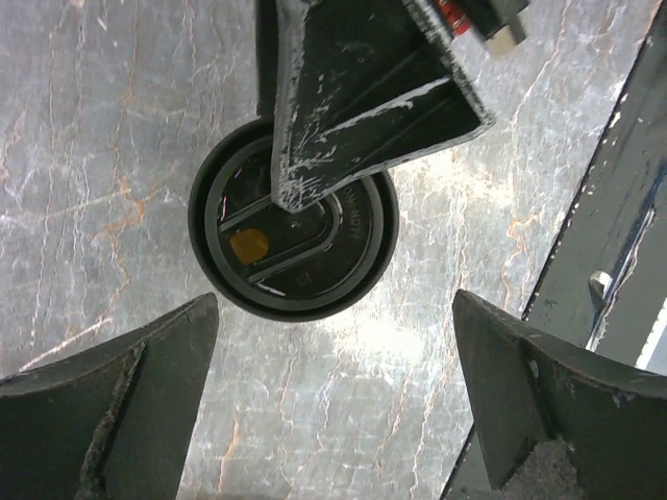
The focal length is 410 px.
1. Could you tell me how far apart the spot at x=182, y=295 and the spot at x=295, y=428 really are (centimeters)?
13.2
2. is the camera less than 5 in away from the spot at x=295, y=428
no
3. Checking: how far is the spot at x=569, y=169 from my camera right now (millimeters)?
317
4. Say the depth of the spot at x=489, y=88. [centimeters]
29.8
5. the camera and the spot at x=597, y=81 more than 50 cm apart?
no
